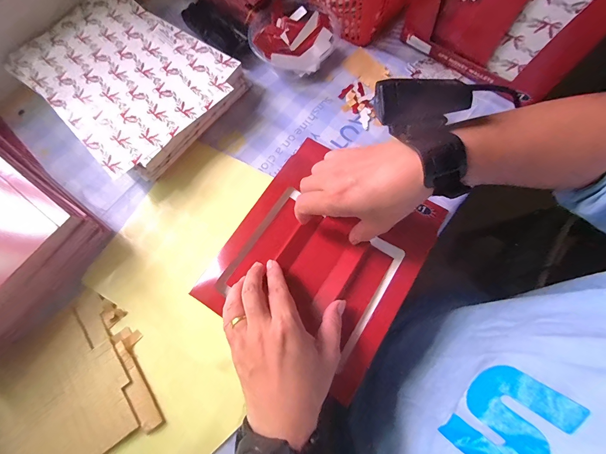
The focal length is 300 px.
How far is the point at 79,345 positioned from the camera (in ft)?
1.063

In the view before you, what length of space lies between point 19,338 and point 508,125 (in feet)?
1.696

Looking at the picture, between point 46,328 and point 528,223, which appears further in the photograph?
point 528,223

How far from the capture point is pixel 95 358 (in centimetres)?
31.9

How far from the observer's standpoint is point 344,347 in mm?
309

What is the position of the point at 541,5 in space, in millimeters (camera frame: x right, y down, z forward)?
(235, -219, 301)

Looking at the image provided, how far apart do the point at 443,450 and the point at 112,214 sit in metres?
0.410

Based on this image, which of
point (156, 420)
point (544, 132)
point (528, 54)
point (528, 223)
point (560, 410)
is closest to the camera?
point (560, 410)

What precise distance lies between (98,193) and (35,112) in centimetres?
17.0

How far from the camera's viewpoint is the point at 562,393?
0.665ft

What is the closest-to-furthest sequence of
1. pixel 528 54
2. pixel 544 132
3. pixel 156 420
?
pixel 544 132 → pixel 156 420 → pixel 528 54

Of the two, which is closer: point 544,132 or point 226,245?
point 544,132

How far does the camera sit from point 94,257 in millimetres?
350

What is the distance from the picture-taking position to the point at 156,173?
0.364 metres

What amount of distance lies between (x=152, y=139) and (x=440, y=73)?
0.382 meters

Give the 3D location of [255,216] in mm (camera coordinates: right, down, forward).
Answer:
(-58, -13, 367)

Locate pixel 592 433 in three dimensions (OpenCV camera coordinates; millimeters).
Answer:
(176, 125, 185)

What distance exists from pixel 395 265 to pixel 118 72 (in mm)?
417

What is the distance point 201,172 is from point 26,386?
29.2 cm

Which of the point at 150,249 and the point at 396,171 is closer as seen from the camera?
the point at 396,171

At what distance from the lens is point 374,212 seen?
0.884 feet

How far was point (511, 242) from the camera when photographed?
626 millimetres

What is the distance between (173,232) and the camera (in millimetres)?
362
